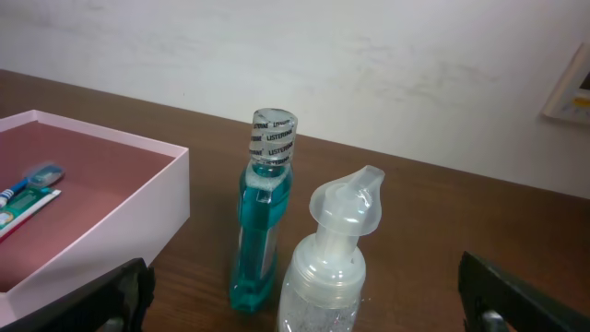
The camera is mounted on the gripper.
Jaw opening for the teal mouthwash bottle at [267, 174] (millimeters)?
32mm

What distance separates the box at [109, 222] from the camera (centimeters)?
21cm

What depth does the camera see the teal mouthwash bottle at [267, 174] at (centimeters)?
21cm

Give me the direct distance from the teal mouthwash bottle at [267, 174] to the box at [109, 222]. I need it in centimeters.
12cm

